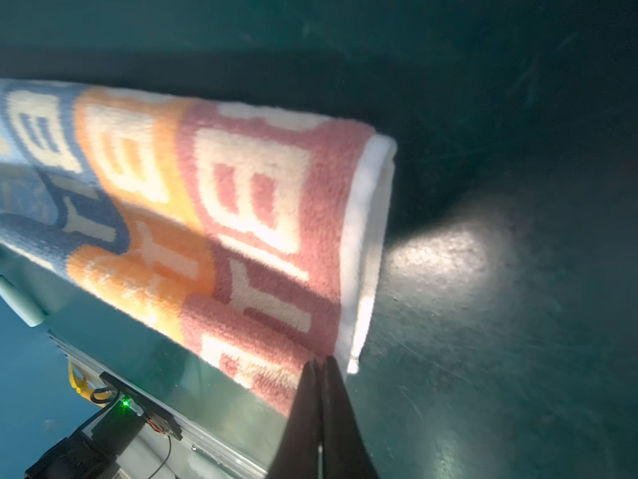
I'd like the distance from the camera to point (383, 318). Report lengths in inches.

The depth of point (383, 318) is 4.9 in.

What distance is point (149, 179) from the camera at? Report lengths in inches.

Point (149, 179) appears at a camera distance of 4.1 in.

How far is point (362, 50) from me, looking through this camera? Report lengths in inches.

In camera coordinates, point (362, 50) has a depth of 2.9 in.

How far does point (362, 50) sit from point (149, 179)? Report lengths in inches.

The Euclidean distance from point (149, 179) to point (362, 50) measures 3.5 in.

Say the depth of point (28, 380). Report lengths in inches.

The distance between the lens and point (28, 380) is 24.0 in.

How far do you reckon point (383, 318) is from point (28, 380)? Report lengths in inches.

A string stretched from point (383, 318) to point (28, 380) would measure 34.5 in.

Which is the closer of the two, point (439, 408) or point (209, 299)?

Comparing point (439, 408) and point (209, 299), the smaller distance from the camera belongs to point (209, 299).

